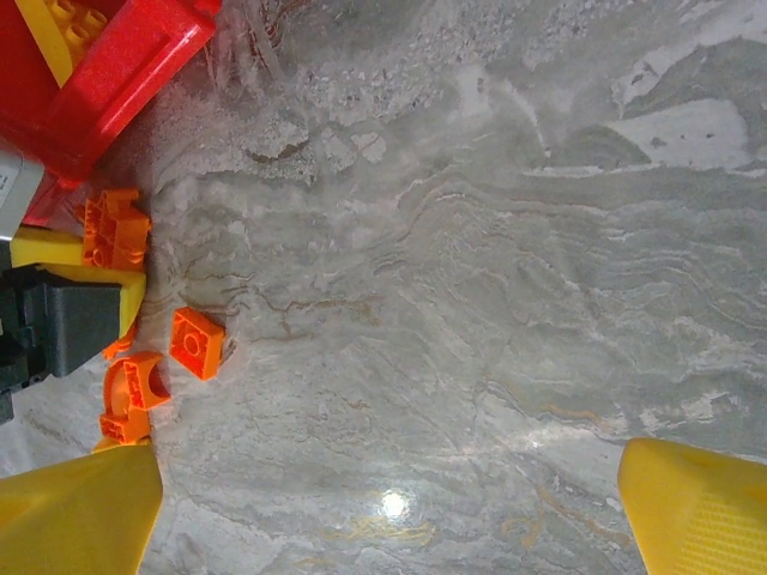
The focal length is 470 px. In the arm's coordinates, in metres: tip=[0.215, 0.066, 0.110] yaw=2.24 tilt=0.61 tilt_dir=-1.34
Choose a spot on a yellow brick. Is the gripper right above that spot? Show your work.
Yellow brick: at (54, 30)
Spot straight below the gripper: (529, 337)
Gap right in the picture ≈ -0.222 m
Gap up in the picture ≈ 0.135 m
Picture right, in the arm's axes = (cos(yaw), sin(yaw)) = (cos(2.24), sin(2.24)) = (-0.620, 0.784)
Picture up, in the arm's axes = (-sin(yaw), cos(yaw)) = (-0.784, -0.620)
Move = gap right × picture right + gap up × picture up = -0.222 × (-0.620, 0.784) + 0.135 × (-0.784, -0.620) = (0.032, -0.258) m
Target = tip + move = (0.215, 0.066) + (0.032, -0.258) = (0.247, -0.192) m
Length of the move = √(0.032² + (-0.258)²) = 0.260 m
Lined up (within 0.02 m)? 0.260 ≥ 0.02, so no
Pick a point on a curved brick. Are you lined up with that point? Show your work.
Curved brick: at (132, 389)
Spot straight below the gripper: (529, 337)
Gap right in the picture ≈ -0.246 m
Gap up in the picture ≈ -0.068 m
Picture right, in the arm's axes = (cos(yaw), sin(yaw)) = (cos(2.24), sin(2.24)) = (-0.620, 0.784)
Picture up, in the arm's axes = (-sin(yaw), cos(yaw)) = (-0.784, -0.620)
Move = gap right × picture right + gap up × picture up = -0.246 × (-0.620, 0.784) + (-0.068) × (-0.784, -0.620) = (0.206, -0.151) m
Target = tip + move = (0.215, 0.066) + (0.206, -0.151) = (0.421, -0.085) m
Length of the move = √(0.206² + (-0.151)²) = 0.255 m
Lined up (within 0.02 m)? 0.255 ≥ 0.02, so no
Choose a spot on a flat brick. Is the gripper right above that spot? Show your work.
Flat brick: at (197, 344)
Spot straight below the gripper: (529, 337)
Gap right in the picture ≈ -0.178 m
Gap up in the picture ≈ -0.026 m
Picture right, in the arm's axes = (cos(yaw), sin(yaw)) = (cos(2.24), sin(2.24)) = (-0.620, 0.784)
Picture up, in the arm's axes = (-sin(yaw), cos(yaw)) = (-0.784, -0.620)
Move = gap right × picture right + gap up × picture up = -0.178 × (-0.620, 0.784) + (-0.026) × (-0.784, -0.620) = (0.131, -0.123) m
Target = tip + move = (0.215, 0.066) + (0.131, -0.123) = (0.346, -0.057) m
Length of the move = √(0.131² + (-0.123)²) = 0.180 m
Lined up (within 0.02 m)? 0.180 ≥ 0.02, so no
